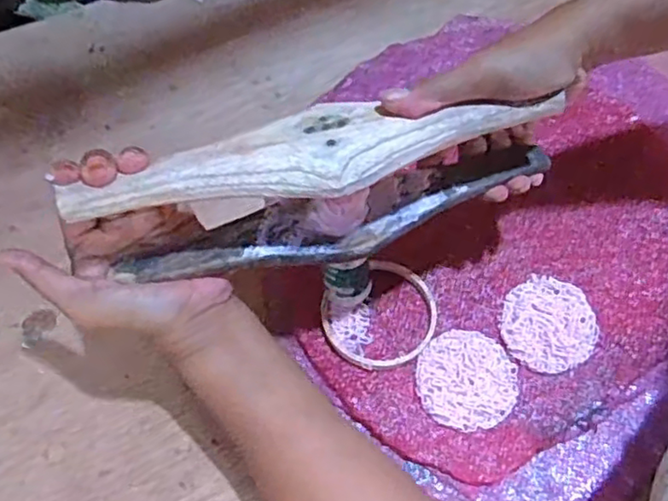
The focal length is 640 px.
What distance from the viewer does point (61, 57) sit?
0.647m

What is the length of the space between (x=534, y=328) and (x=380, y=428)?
0.462ft

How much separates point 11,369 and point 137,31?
336mm

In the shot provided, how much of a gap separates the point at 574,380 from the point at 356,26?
1.312ft

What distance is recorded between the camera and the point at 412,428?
45.6 cm

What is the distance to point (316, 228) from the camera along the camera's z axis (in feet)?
1.373

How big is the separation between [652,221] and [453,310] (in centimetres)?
19.3

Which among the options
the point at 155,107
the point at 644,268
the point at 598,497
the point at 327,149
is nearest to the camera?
the point at 327,149

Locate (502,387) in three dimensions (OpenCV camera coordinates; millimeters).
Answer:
(126, 102, 460)

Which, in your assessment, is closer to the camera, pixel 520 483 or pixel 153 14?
pixel 520 483

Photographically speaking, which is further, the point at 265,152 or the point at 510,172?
the point at 510,172

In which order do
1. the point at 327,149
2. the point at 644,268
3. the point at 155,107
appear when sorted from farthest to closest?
the point at 155,107, the point at 644,268, the point at 327,149

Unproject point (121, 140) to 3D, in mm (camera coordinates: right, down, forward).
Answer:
(-180, -92, 597)

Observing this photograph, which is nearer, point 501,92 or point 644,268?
point 501,92

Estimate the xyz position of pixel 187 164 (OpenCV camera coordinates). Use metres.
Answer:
(-0.078, -0.045, 0.370)

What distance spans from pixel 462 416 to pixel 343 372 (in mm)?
95

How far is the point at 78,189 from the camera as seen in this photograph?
0.363 meters

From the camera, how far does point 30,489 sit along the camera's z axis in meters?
0.462

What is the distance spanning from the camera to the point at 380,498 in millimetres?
363

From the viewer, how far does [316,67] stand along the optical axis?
627 mm

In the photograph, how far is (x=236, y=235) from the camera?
42.4 centimetres

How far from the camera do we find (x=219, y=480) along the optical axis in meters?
0.457

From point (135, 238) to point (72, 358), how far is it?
0.138m
